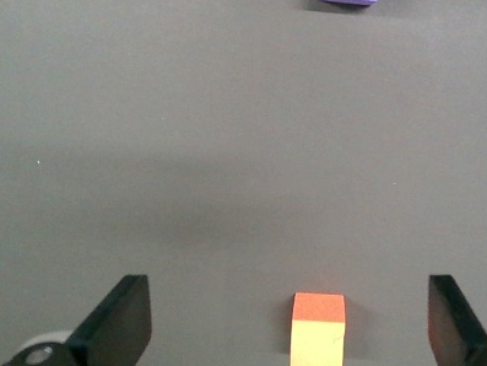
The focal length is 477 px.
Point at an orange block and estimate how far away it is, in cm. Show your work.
Position in the image: (318, 332)
Endpoints: (290, 330), (345, 333)
Apparent size = √((345 − 290)² + (333 − 330)²) = 55 px
Actual size ≈ 6.2 cm
Distance = focal length × actual size ÷ apparent size = 477 × 6.2 ÷ 55 = 53.8 cm
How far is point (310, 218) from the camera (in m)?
0.572
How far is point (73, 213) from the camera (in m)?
0.579
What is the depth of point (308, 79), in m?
0.547
